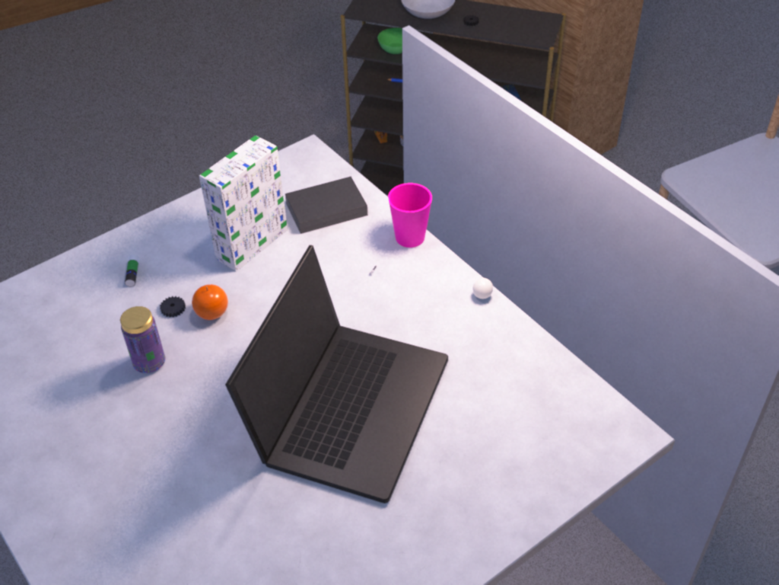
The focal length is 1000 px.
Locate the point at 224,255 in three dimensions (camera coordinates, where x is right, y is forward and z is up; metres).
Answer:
(-0.330, 1.984, 0.073)

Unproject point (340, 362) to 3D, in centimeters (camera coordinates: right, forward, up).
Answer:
(-8.9, 180.9, -12.8)

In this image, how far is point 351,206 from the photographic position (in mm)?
2075

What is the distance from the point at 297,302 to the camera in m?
1.706

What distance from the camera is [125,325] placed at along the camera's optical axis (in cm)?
173.0

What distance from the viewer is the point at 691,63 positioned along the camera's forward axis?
4032 millimetres

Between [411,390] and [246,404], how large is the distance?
0.323 meters

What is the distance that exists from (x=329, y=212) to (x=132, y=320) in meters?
0.506

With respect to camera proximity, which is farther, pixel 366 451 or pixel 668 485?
pixel 668 485

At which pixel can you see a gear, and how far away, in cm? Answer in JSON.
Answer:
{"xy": [173, 306], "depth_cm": 191.6}

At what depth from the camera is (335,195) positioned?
82.65 inches

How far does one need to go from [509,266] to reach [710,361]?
0.593 meters

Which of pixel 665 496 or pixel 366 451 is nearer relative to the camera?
pixel 366 451

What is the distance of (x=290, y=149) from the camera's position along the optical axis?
88.81 inches

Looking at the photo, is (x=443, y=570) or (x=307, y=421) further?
(x=307, y=421)

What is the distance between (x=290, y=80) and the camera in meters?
4.005

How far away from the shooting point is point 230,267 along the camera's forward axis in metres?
1.998

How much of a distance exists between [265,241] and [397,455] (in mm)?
582

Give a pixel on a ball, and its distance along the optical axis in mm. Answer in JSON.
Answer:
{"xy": [482, 288], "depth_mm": 1900}
